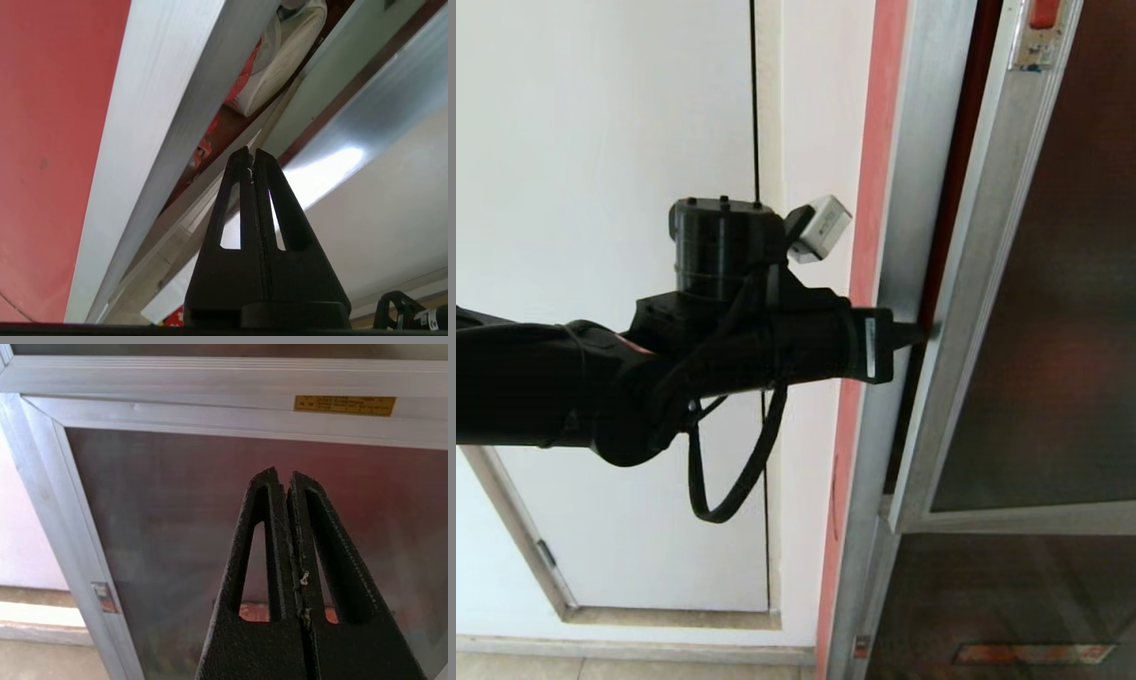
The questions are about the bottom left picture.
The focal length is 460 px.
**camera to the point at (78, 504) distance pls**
55.2 cm

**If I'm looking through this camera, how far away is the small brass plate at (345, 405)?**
40.3 cm

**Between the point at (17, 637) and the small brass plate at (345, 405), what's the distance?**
119.1 cm

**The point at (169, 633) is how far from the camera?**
80.8 cm

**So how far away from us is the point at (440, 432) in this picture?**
41.5 cm

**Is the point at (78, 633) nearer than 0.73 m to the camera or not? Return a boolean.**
false

